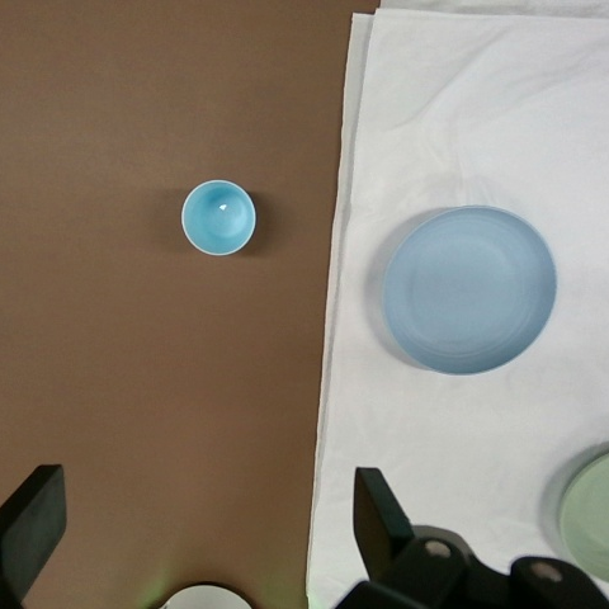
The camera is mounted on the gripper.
1. What is the current distance between the fingertips and the blue cup located at (218, 217) in inches?
17.6
